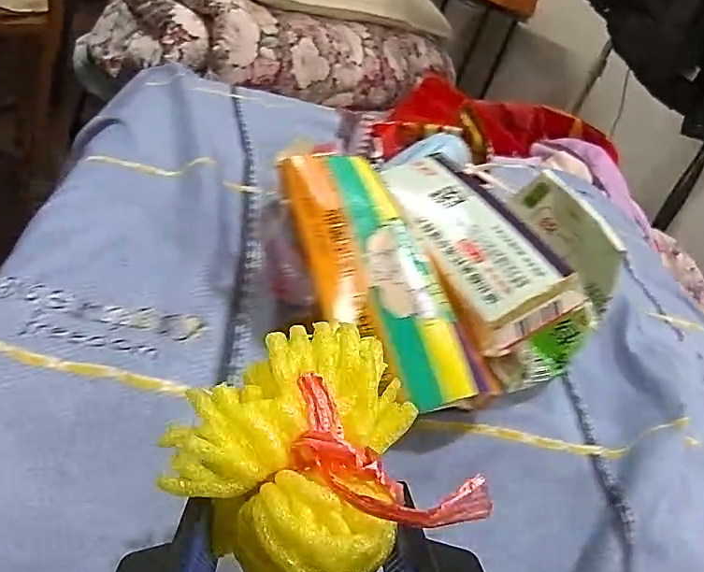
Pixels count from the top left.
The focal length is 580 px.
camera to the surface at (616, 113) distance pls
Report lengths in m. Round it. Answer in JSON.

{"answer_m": 1.46}

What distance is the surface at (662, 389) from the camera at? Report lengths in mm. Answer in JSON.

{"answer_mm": 293}

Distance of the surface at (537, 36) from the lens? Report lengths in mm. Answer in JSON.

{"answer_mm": 1631}

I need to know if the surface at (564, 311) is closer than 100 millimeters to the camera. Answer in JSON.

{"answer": false}

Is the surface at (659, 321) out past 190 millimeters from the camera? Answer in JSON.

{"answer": true}

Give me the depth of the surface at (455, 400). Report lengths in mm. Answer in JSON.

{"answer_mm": 196}

